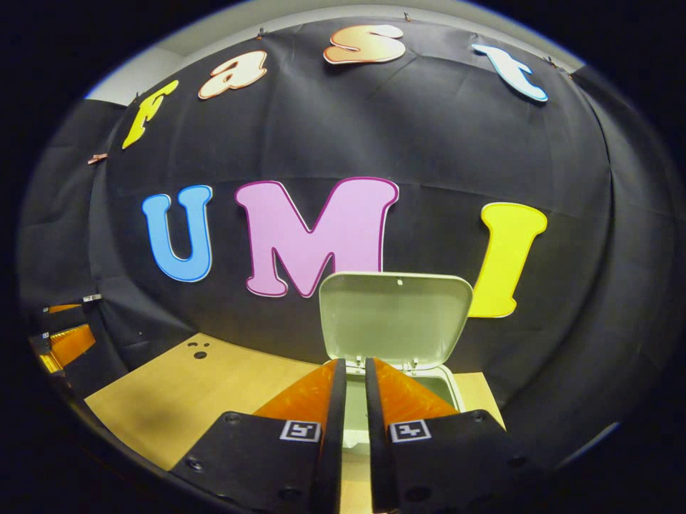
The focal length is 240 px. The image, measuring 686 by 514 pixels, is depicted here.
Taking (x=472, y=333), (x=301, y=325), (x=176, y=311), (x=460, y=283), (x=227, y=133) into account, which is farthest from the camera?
(x=176, y=311)

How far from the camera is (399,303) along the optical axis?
0.903 ft

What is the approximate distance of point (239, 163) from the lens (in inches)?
17.12

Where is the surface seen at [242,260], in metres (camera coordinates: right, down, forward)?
(-0.241, 0.009, 0.518)

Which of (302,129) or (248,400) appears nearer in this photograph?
(302,129)

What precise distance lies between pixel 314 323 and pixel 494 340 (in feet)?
1.542

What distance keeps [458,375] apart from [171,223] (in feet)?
3.270

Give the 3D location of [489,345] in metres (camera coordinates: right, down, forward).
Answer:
(0.380, 0.261, 0.471)

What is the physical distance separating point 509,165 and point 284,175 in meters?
0.449

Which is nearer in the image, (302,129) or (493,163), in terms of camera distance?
(493,163)

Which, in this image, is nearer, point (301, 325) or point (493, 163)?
point (493, 163)

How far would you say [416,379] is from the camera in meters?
0.303

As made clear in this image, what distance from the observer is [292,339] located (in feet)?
2.012

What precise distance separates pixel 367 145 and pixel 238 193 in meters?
0.296

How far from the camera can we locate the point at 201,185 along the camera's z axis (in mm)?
464

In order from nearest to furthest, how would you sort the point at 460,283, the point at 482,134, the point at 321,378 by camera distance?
1. the point at 321,378
2. the point at 460,283
3. the point at 482,134

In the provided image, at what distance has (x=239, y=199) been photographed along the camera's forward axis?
461mm

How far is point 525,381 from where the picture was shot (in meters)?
0.455

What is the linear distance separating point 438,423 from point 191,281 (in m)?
0.725

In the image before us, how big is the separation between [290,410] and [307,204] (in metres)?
0.413

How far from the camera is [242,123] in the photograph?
401 millimetres

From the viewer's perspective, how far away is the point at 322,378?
11.3 cm

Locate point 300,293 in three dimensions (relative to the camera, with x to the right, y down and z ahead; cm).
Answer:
(-9.7, 9.3, 51.5)
